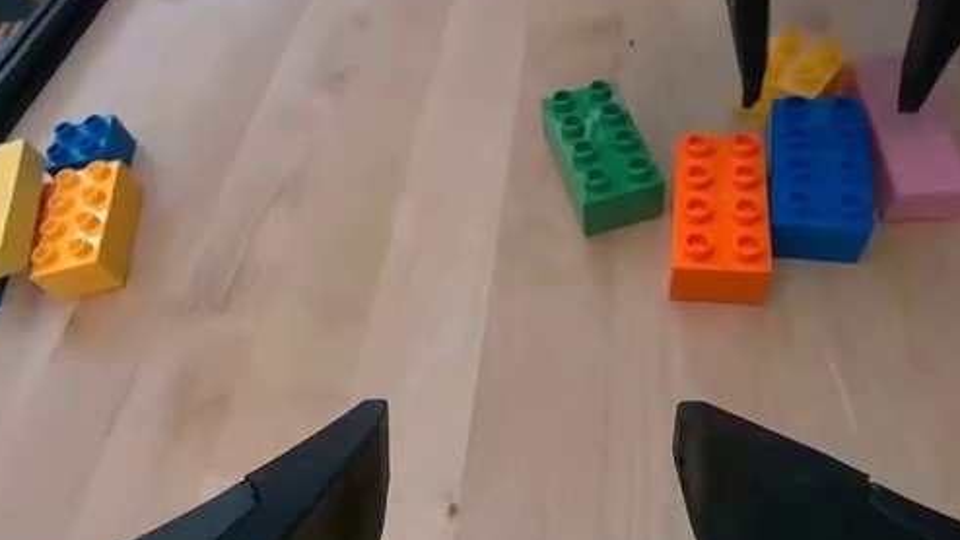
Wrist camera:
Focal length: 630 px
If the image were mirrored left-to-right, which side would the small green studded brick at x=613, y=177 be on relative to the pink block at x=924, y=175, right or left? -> right
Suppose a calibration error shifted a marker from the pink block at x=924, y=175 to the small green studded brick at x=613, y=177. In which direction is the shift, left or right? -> left
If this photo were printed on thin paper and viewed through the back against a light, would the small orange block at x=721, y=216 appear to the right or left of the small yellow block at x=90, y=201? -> left
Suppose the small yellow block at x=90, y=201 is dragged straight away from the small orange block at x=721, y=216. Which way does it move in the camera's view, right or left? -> left
